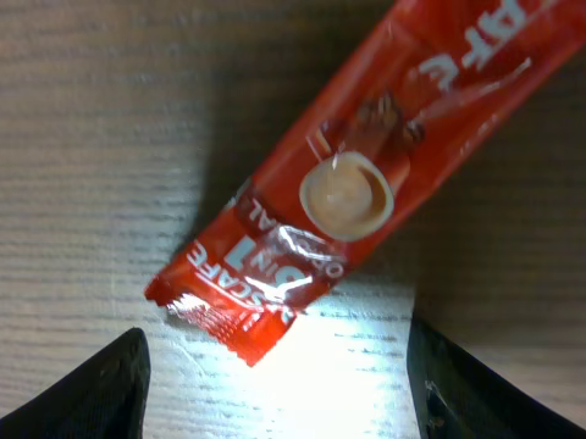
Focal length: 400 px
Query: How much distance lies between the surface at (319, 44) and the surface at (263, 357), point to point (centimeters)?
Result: 7.8 cm
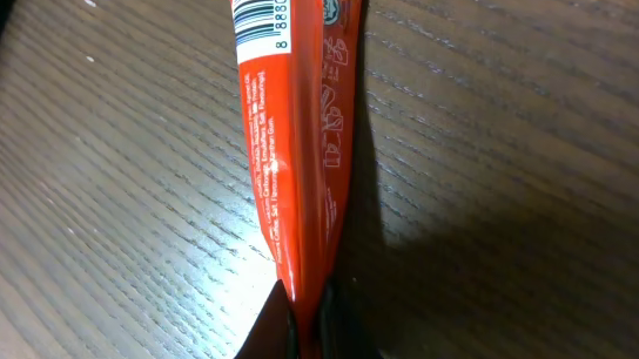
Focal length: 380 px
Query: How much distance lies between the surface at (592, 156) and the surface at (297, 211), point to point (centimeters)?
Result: 6.1 cm
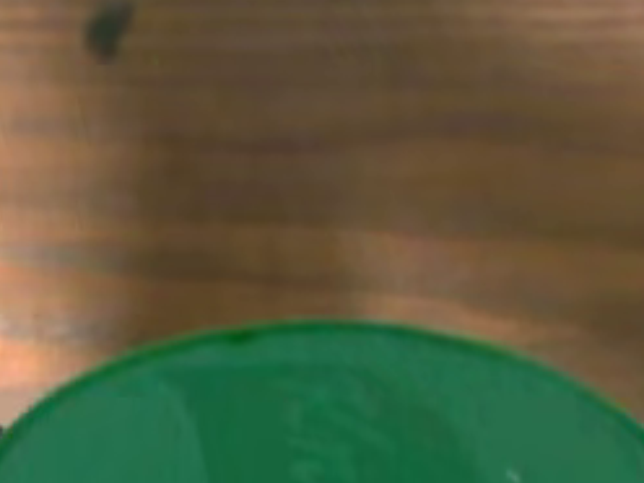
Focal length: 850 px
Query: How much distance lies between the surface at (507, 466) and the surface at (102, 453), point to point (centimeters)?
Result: 3.5 cm
